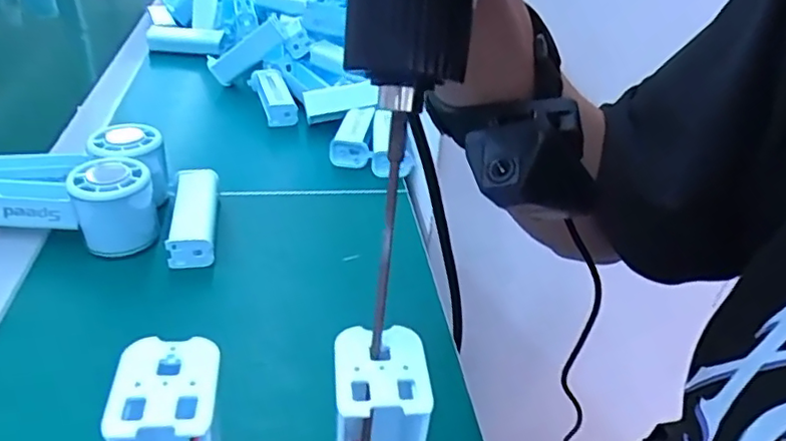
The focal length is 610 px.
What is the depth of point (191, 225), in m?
0.480
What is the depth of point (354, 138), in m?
0.615
